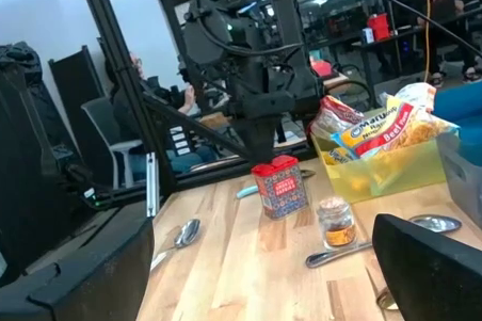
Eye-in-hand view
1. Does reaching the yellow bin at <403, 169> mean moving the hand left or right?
Right.
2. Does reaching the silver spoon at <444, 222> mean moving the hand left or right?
Right.
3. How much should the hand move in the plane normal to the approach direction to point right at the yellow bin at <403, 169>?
Right: 220mm, down: 105mm.
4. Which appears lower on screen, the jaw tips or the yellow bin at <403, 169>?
The jaw tips.
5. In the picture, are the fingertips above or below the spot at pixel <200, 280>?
Above.
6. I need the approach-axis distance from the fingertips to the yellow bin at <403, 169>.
Approx. 365mm.
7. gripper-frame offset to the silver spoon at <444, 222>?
Right: 227mm, down: 135mm, forward: 261mm.
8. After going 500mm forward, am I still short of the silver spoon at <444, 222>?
No.
